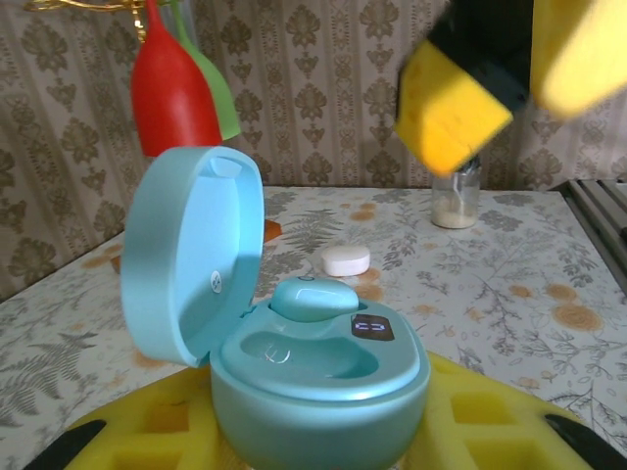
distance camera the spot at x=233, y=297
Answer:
0.092 m
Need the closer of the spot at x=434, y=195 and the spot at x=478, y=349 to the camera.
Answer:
the spot at x=478, y=349
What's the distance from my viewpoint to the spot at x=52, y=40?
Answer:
0.544 m
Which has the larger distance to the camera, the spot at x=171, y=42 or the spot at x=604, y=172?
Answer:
the spot at x=604, y=172
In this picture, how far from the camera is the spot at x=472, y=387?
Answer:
0.070 m
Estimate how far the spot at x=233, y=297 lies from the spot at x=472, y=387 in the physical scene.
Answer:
0.055 m
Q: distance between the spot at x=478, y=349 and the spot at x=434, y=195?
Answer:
0.267 m
